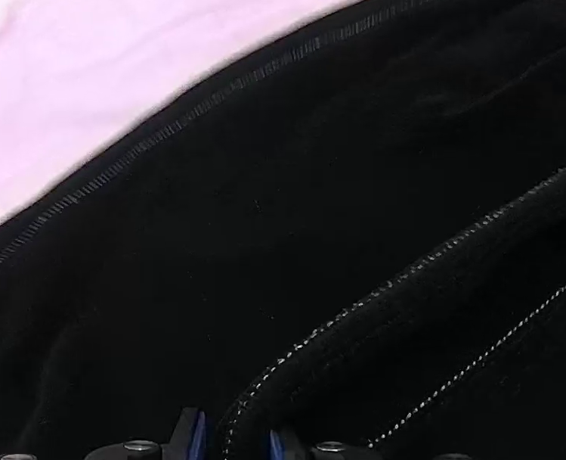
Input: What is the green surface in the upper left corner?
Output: It's pale pink, not green.
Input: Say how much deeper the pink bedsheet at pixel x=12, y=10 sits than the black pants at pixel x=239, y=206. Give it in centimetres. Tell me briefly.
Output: By about 18.8 centimeters.
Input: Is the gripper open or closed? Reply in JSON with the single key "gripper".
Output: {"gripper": "open"}
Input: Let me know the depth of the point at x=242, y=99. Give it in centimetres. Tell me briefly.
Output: Somewhere near 29.7 centimeters.
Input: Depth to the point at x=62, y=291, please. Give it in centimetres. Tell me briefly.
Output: Close to 25.6 centimeters.
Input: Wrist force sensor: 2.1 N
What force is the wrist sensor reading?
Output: 2.1 N
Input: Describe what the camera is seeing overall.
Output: A black piece of fabric with pale stitching along its seams fills most of the view, lying beside a pale pink surface in the upper left. At the bottom edge are the dark tips of a gripper with blue inner sides.
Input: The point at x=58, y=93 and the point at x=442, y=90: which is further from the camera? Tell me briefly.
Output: The point at x=58, y=93 is the more distant one.
